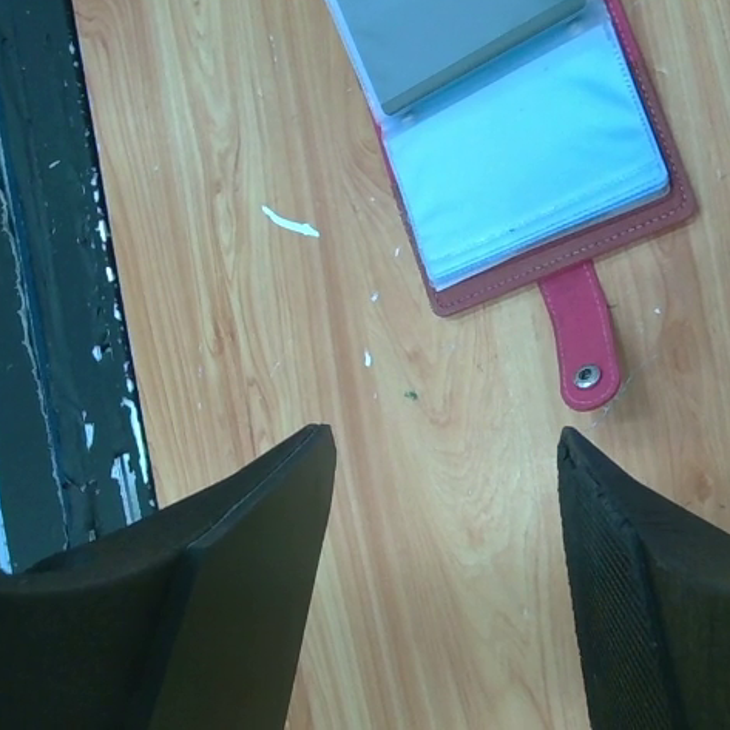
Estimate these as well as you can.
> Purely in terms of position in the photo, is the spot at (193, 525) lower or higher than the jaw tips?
Lower
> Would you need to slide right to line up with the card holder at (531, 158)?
Yes
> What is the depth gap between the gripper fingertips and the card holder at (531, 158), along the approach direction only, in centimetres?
~12.7 centimetres
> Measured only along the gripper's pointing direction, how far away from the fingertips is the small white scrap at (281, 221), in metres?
~0.155 metres
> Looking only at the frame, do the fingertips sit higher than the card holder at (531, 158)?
No
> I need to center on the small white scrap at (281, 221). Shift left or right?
Left
